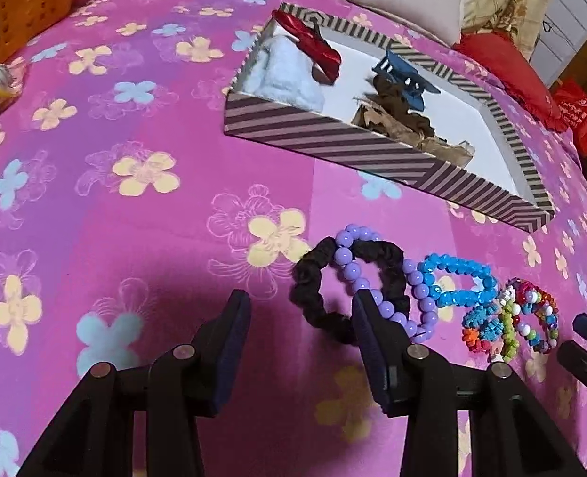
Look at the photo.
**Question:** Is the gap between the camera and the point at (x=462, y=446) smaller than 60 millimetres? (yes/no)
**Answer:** no

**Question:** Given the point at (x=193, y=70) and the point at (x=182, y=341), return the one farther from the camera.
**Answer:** the point at (x=193, y=70)

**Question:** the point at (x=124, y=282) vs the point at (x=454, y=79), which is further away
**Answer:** the point at (x=454, y=79)

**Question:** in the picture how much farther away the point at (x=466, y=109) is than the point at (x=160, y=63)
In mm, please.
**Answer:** 121 millimetres

